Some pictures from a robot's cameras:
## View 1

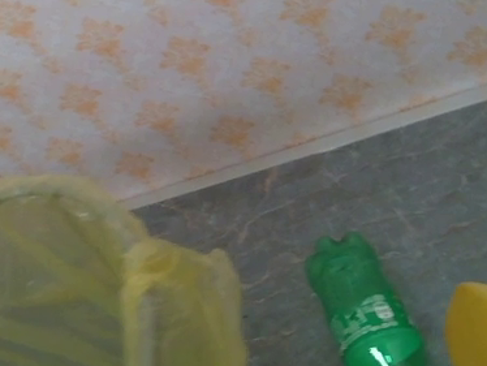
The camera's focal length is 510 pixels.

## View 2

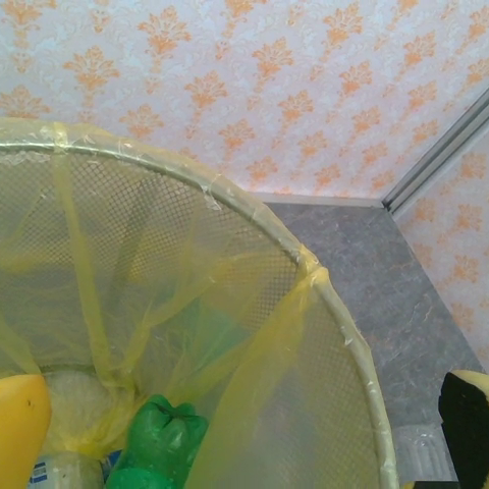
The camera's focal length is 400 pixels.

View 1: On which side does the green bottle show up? right
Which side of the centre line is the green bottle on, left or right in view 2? left
